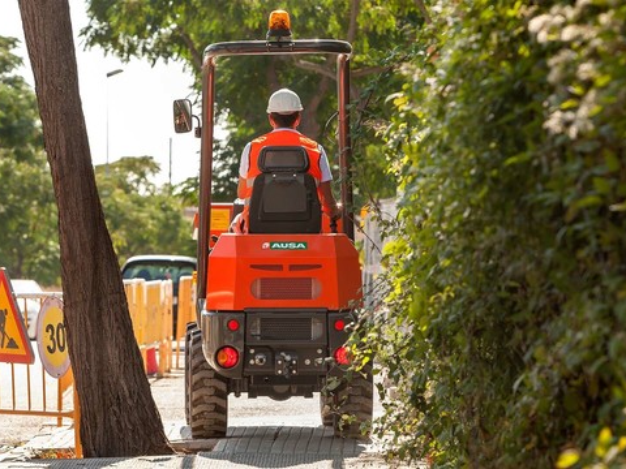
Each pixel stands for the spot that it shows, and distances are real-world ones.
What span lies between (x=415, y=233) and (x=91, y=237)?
544cm

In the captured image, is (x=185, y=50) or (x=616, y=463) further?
(x=185, y=50)

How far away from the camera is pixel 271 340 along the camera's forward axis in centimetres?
1237

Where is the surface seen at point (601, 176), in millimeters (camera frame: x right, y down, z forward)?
(712, -143, 4460)

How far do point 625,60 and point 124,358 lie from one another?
26.6ft

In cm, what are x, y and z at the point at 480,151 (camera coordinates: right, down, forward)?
(48, -24, 522)

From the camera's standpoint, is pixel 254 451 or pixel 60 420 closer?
pixel 254 451

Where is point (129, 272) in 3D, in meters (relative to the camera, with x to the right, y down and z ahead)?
(-3.50, 0.74, 34.47)

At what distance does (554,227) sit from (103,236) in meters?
7.30

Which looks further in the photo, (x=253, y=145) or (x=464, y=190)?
(x=253, y=145)

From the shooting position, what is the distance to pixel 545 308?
524cm

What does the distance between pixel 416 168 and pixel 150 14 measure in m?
27.3

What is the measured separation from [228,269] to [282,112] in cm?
112

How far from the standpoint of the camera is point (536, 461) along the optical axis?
5.42 m

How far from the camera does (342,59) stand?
12.7 metres

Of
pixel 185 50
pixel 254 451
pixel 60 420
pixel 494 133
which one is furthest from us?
pixel 185 50

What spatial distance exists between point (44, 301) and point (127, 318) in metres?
2.26

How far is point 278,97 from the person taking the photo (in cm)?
1209

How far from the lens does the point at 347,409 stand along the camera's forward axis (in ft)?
40.8

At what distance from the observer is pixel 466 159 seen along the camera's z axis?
5329mm

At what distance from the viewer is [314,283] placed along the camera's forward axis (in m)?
12.4

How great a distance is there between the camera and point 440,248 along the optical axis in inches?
229

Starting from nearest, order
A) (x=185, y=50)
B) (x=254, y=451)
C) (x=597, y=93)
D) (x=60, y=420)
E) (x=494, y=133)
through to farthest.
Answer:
(x=597, y=93), (x=494, y=133), (x=254, y=451), (x=60, y=420), (x=185, y=50)
